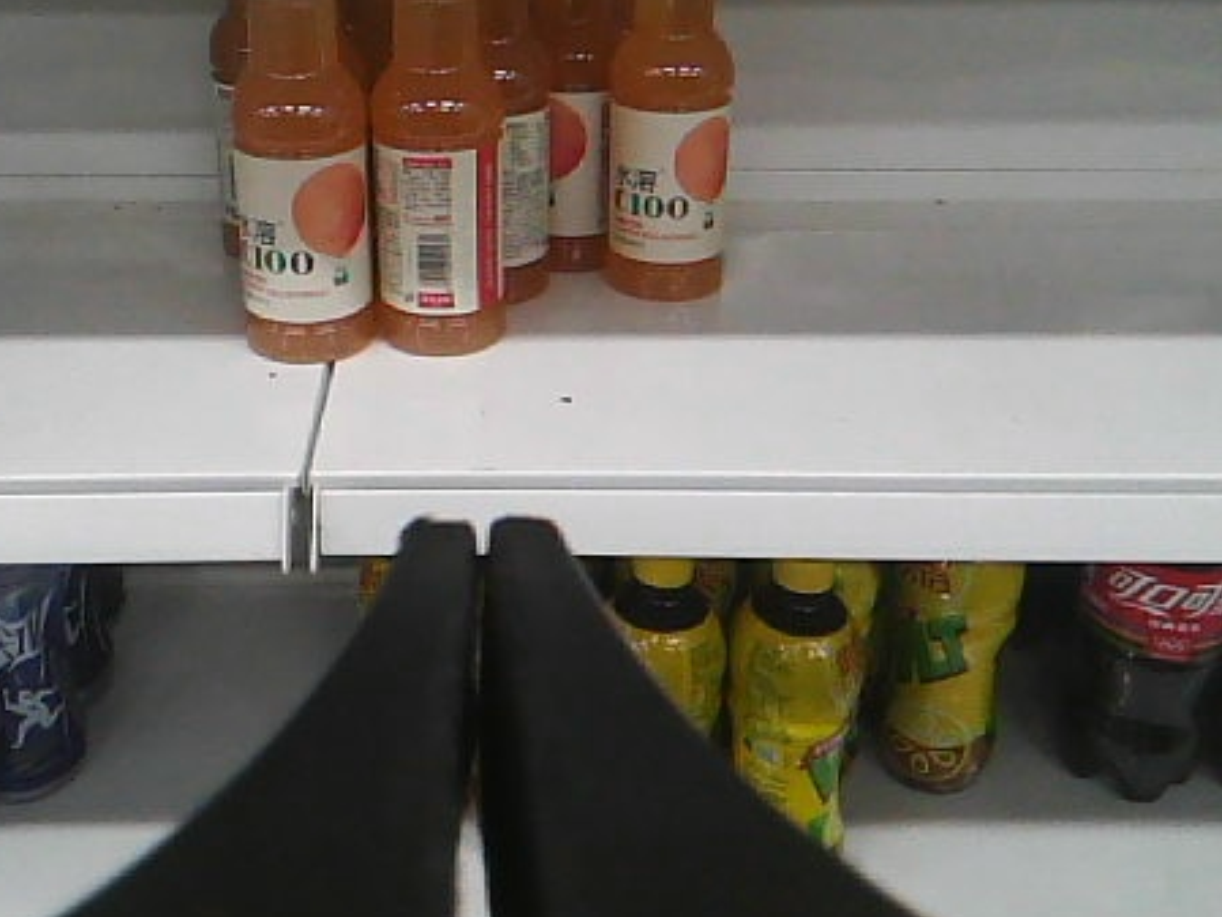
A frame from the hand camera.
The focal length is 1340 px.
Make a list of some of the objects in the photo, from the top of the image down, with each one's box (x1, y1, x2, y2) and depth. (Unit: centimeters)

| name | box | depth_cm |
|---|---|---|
| yellow drink bottle | [610, 558, 727, 735] | 66.6 |
| yellow drink bottle | [694, 558, 738, 626] | 68.5 |
| yellow drink bottle | [729, 561, 860, 849] | 66.3 |
| yellow drink bottle | [879, 561, 1023, 792] | 73.6 |
| dark blue bottle | [65, 566, 114, 699] | 83.2 |

